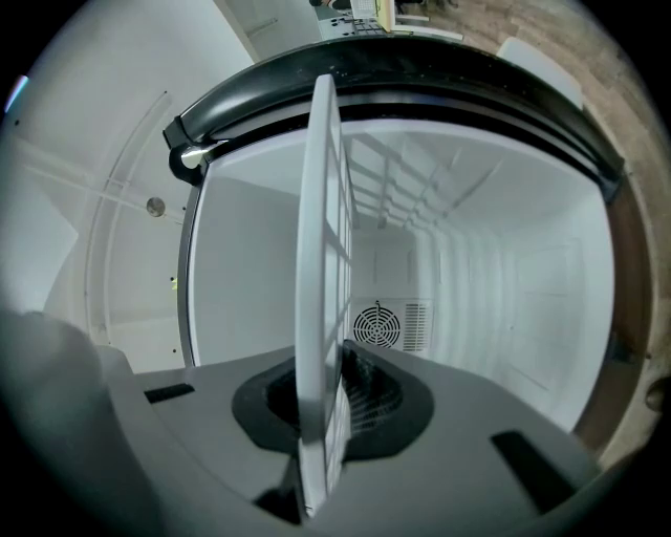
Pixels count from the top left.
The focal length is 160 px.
Question: For this image, determine the depth of point <409, 231>. Report lengths in centimetres.
Answer: Around 25.9 cm

Question: Quick one: depth of point <361, 293> (centimetres)?
Answer: Around 27.1 cm

Question: Farther one, point <216, 242> or point <416, 305>?
Answer: Point <416, 305>

Question: What distance is point <222, 191> from the camera at (centimetres)?
Answer: Around 11.5 cm

